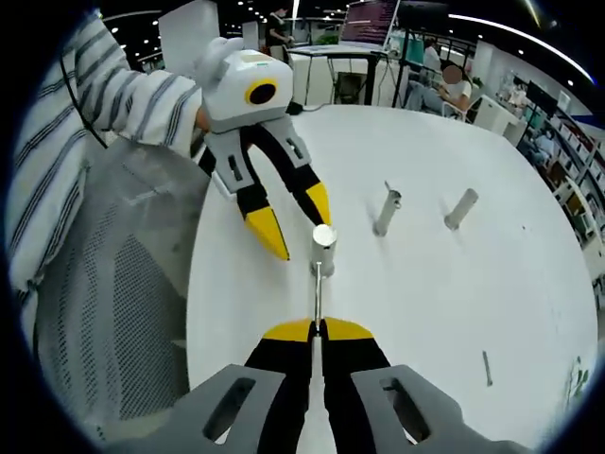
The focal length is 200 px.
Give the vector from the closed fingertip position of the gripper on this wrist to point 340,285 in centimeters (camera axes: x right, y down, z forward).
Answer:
(2.5, -0.7, 7.1)

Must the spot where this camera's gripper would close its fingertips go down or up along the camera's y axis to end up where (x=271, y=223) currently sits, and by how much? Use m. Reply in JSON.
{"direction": "up", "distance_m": 0.067}

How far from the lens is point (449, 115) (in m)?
1.440

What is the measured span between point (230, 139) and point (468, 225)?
33.3 cm

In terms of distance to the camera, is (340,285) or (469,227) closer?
(340,285)

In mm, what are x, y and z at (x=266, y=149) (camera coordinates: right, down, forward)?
(-46, -80, 185)

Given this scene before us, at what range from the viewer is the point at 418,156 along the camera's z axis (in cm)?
33.8

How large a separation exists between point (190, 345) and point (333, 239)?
17.9cm

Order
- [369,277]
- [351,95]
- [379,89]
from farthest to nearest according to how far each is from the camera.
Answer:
[351,95] → [379,89] → [369,277]

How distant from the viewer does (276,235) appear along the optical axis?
16.0 cm

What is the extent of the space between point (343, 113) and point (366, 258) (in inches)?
16.01

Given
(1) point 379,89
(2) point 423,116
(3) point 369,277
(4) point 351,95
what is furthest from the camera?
(4) point 351,95

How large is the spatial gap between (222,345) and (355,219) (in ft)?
0.682

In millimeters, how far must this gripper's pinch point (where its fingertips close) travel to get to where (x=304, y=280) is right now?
76

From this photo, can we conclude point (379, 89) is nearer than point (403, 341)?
No

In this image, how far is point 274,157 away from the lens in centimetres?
18.6

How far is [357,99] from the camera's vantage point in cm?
189.5

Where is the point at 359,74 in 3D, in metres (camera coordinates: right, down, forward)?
(0.532, -1.760, 1.704)

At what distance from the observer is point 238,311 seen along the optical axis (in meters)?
0.179

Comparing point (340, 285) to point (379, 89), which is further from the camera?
point (379, 89)

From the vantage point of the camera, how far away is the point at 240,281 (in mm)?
198

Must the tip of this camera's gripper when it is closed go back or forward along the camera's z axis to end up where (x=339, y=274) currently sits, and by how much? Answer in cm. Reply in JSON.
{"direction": "forward", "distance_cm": 7.8}

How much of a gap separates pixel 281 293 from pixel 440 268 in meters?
0.186

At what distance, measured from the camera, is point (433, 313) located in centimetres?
17.3

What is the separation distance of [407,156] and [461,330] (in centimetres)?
31.1

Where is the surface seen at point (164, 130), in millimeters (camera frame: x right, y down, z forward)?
(-176, -120, 168)

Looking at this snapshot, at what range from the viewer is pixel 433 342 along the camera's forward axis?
15.4 cm
